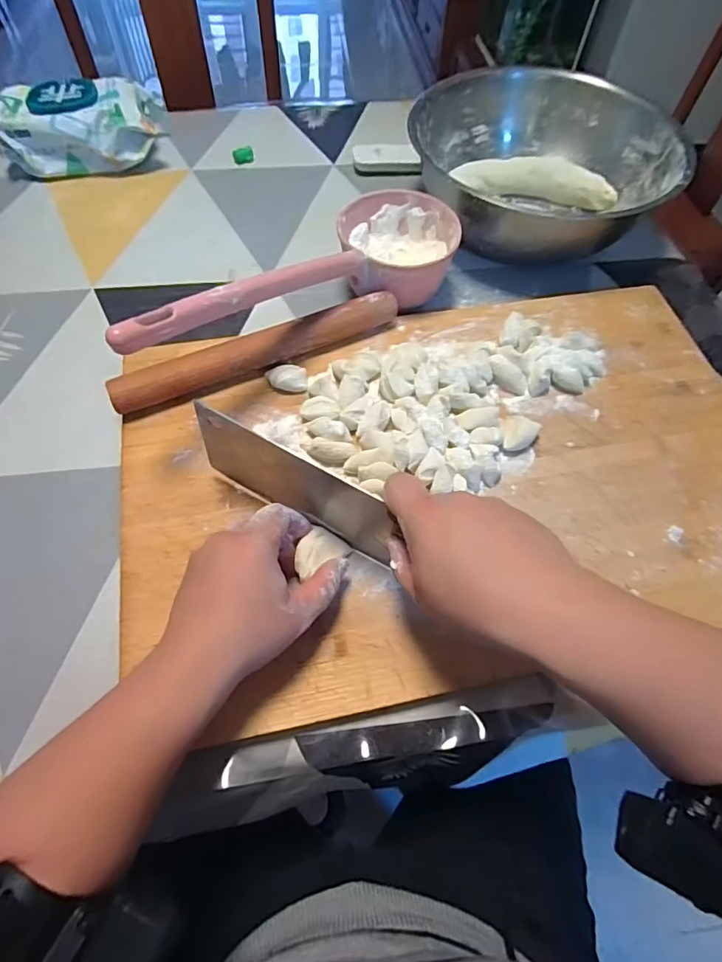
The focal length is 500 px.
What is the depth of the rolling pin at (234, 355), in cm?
44.7
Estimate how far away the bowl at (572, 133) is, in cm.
59.0
